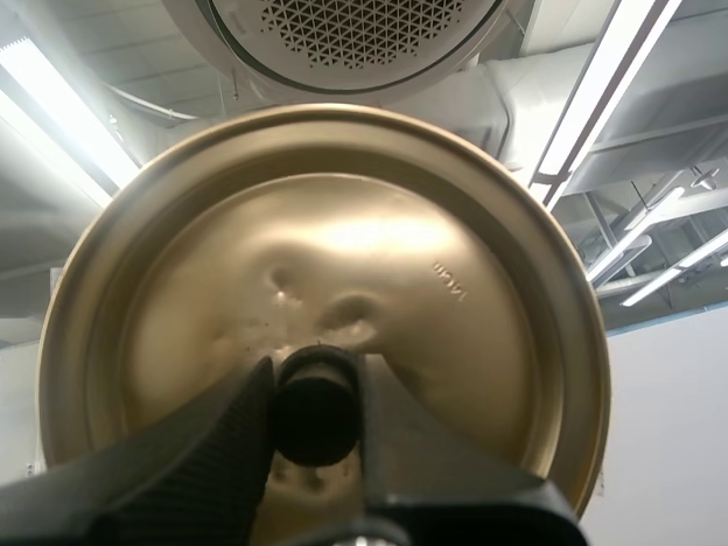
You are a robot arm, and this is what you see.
Range to the spot at pixel x=13, y=368? Round it. Answer in a sentence.
Answer: The depth of the spot at pixel x=13, y=368 is 365 cm.
Is the camera more than 150 cm away from the spot at pixel x=28, y=292? (yes/no)
Answer: Yes
camera-to-spot at pixel x=707, y=184 minus camera-to-spot at pixel x=72, y=144? Round it. Answer in a sentence.
Answer: The spot at pixel x=707, y=184 sits deeper in the scene than the spot at pixel x=72, y=144, by 143 cm.
Can you tell how far the spot at pixel x=554, y=106 is from the camera? Round it. Answer in a sentence.
Answer: The spot at pixel x=554, y=106 appears at a camera distance of 209 cm.
